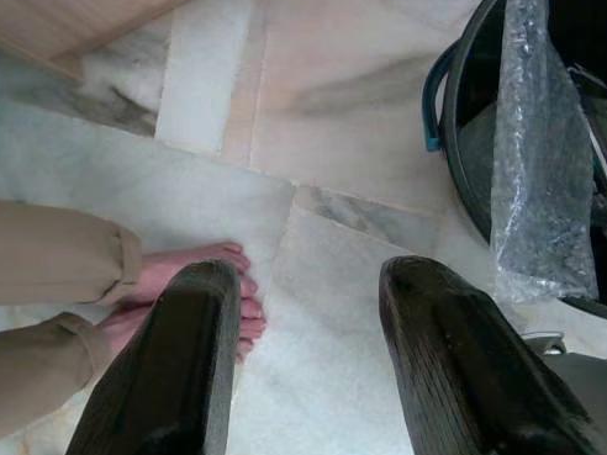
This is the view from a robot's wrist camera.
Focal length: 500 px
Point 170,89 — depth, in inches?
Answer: 28.6in
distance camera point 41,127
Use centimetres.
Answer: 78.3cm
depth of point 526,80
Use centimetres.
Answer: 35.5cm
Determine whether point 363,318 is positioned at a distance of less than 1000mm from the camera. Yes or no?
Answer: yes
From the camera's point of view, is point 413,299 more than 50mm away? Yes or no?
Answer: yes
